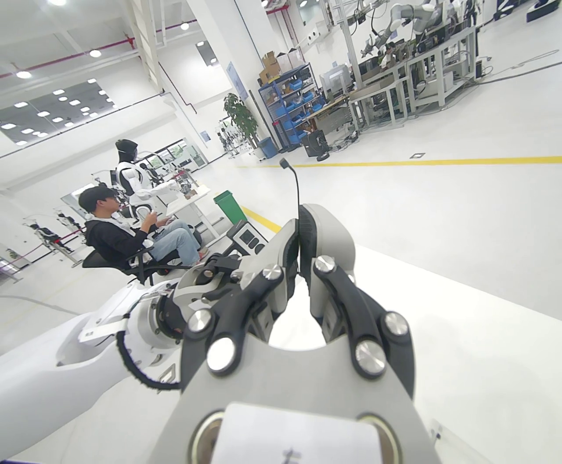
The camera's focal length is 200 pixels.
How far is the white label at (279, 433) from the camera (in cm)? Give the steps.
Actual size ≈ 3.6 cm
Edges: (219, 433), (377, 433)
Size in the image = 377 - 219 = 158 px
Distance from the camera = focal length · actual size / size in the image = 200 · 3.6 / 158 = 4.6 cm
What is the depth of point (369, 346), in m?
0.059
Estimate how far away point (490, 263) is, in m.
1.011
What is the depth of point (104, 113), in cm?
492.7
